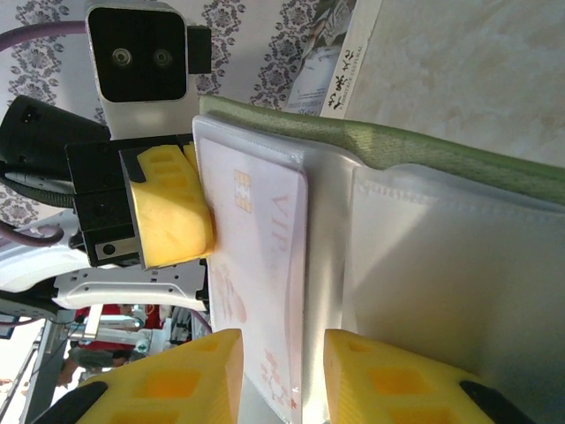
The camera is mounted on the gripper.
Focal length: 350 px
Question: What's the camera depth reading for the point at 28,397 (cm)? Answer in a sentence.
Answer: The picture puts the point at 28,397 at a depth of 79 cm.

Question: Depth of the point at 358,160 from the viewer (cm)? Answer in a sentence.
Answer: Measured from the camera, the point at 358,160 is 7 cm away.

Question: Is the point at 240,370 nearer the camera than the point at 79,393, or is it the reverse? Answer in a sentence.
Answer: Looking at the point at 240,370 and the point at 79,393, the camera sits closer to the point at 79,393.

Question: How far does the point at 354,393 lie from the point of view of this shot (cm)? Answer in a sentence.
Answer: The point at 354,393 lies at roughly 6 cm from the camera.

Question: How far away from the viewer does the point at 213,350 sit (cm)? Answer in a sentence.
Answer: The point at 213,350 has a depth from the camera of 8 cm.

Question: Find the depth of the point at 328,166. [cm] Answer in a sentence.
Answer: The distance between the lens and the point at 328,166 is 7 cm.

Question: What is the direct line distance between the point at 28,397 and the point at 358,160 (cm)? Answer in a sentence.
Answer: The point at 28,397 and the point at 358,160 sit about 103 cm from each other.

